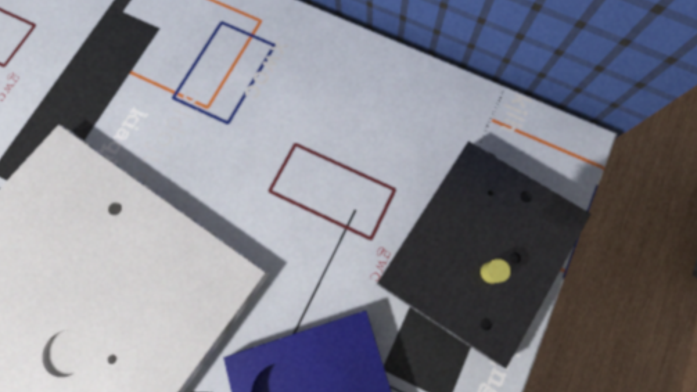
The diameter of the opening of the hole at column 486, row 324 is 0.3 inches.
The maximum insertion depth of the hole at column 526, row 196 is 0.2 inches.
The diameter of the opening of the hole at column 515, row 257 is 0.3 inches.
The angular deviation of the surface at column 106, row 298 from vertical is 90°.
